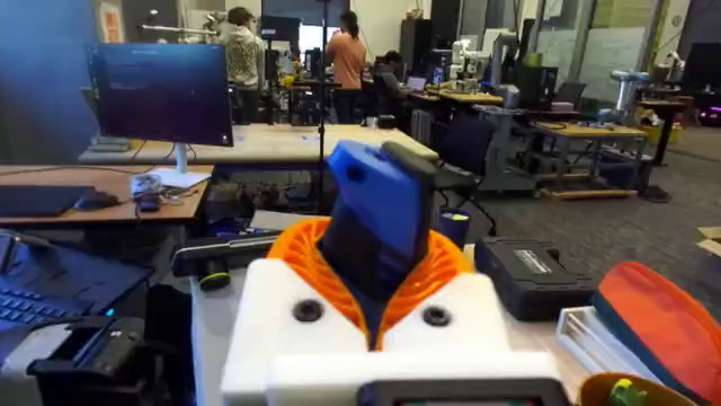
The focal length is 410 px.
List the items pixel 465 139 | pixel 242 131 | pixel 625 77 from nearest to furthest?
pixel 242 131, pixel 465 139, pixel 625 77

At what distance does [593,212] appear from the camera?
13.354 ft

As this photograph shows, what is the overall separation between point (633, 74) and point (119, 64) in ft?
14.663

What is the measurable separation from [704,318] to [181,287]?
613mm

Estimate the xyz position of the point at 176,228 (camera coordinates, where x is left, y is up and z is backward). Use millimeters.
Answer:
(642, -107, -1396)

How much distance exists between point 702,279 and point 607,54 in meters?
3.317

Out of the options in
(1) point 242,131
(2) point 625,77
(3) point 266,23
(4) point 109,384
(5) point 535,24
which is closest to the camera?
(4) point 109,384

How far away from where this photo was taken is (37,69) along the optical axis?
9.207ft

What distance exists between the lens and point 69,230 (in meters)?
1.255

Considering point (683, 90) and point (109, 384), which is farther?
point (683, 90)

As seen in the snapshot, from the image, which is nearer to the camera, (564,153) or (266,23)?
(564,153)

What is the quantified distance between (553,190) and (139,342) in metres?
4.637

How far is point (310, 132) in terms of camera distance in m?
2.770

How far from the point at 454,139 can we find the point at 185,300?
9.603 feet

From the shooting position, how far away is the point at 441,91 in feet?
16.178

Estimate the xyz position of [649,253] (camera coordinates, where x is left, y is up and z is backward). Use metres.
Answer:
(-2.238, -0.443, -3.236)

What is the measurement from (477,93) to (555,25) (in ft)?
6.412

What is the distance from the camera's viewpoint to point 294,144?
7.817ft

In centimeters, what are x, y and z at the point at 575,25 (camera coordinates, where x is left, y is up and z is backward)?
(-276.8, 226.8, -542.3)

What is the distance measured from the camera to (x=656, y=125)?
18.765 feet

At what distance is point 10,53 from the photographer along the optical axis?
9.004 feet

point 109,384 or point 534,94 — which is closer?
point 109,384

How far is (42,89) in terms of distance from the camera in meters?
2.855
